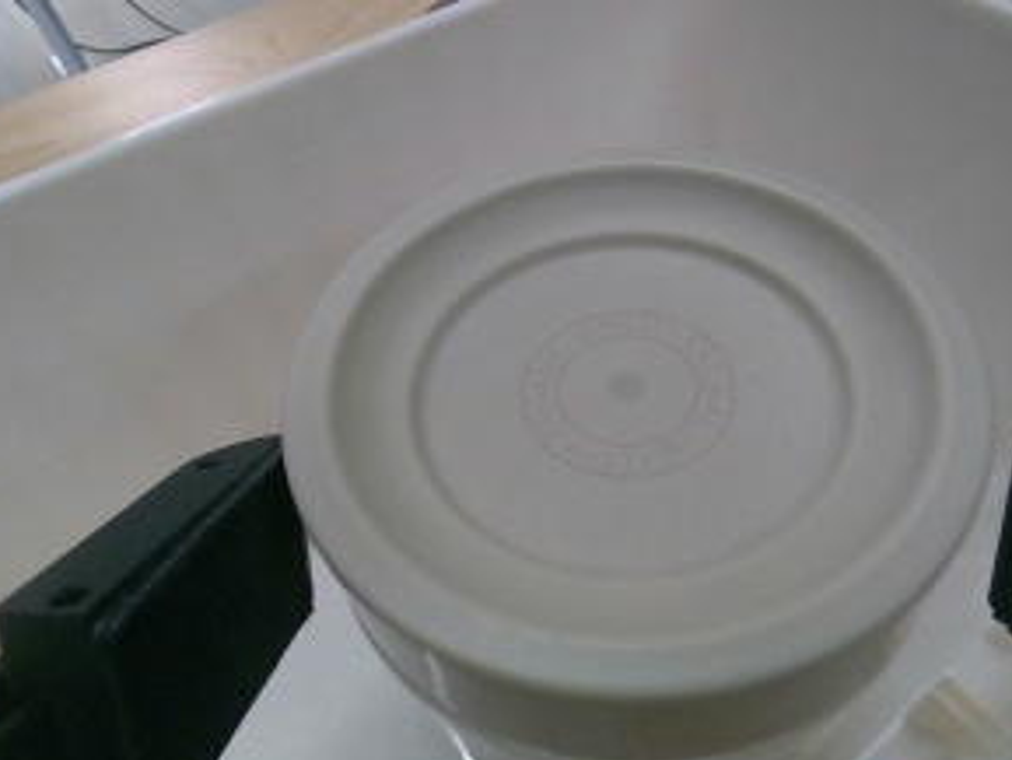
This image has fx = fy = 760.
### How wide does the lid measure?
around 74 millimeters

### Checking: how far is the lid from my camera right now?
around 88 millimeters

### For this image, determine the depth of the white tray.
around 124 millimeters

